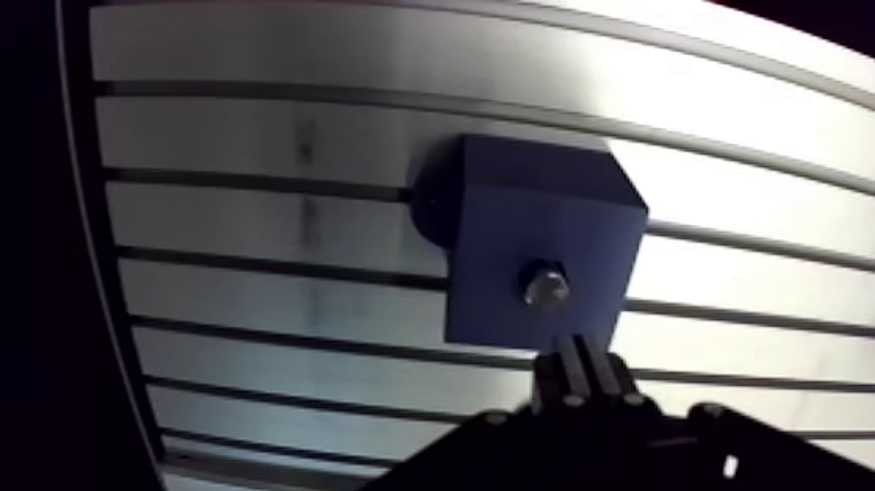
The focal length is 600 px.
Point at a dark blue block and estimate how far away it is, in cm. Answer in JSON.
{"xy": [498, 211], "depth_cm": 23.1}
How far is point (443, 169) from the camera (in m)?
0.290
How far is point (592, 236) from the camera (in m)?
0.236
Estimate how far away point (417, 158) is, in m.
0.290
